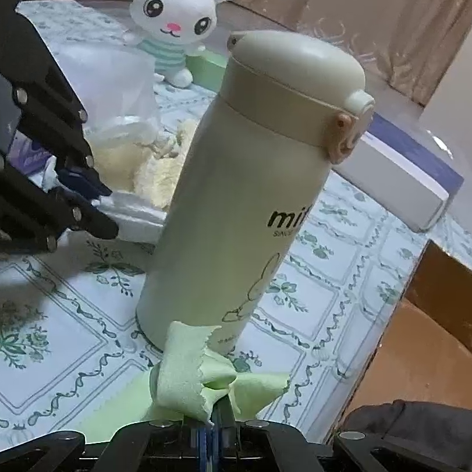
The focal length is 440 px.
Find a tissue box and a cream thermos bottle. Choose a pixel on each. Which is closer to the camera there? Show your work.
Tissue box: pixel (388, 163), depth ≈ 49.4 cm
Cream thermos bottle: pixel (291, 108), depth ≈ 15.6 cm
Depths: 15.6 < 49.4
Answer: cream thermos bottle
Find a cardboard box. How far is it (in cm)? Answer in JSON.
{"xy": [456, 344], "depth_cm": 35.2}
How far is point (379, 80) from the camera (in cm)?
164.4
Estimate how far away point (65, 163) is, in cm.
22.1
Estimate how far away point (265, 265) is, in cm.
20.7
